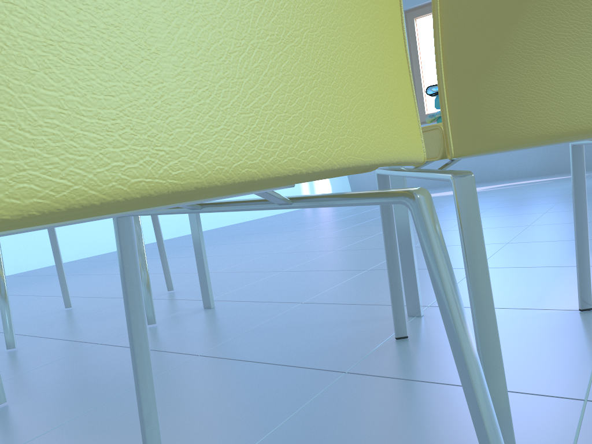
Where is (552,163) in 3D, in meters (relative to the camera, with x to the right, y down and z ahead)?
(2.50, -0.57, 5.00)

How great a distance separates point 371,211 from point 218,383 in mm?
3077

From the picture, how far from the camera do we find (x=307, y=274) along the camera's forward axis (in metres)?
1.76

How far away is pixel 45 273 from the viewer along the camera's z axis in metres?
2.95

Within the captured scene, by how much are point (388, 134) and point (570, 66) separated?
35 centimetres

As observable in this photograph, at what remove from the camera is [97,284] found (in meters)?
2.26

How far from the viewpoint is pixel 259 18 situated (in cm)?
20

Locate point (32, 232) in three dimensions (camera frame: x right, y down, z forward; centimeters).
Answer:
(-169, 7, 328)

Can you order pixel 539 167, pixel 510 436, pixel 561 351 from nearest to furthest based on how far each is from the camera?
pixel 510 436 < pixel 561 351 < pixel 539 167

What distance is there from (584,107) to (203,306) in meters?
1.17

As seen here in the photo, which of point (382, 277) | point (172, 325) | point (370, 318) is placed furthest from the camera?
point (382, 277)

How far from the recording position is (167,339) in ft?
3.99

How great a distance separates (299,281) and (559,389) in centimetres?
104

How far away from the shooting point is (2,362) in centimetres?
123

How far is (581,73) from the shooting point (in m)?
0.53

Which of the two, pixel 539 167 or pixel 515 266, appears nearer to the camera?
pixel 515 266

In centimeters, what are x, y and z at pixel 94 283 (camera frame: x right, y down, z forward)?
(-90, 28, 229)

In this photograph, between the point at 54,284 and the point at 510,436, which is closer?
the point at 510,436

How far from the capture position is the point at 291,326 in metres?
1.17

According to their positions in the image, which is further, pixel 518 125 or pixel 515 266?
pixel 515 266

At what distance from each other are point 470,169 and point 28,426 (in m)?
5.24

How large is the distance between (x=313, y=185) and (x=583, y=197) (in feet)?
15.6

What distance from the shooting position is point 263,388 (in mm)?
843
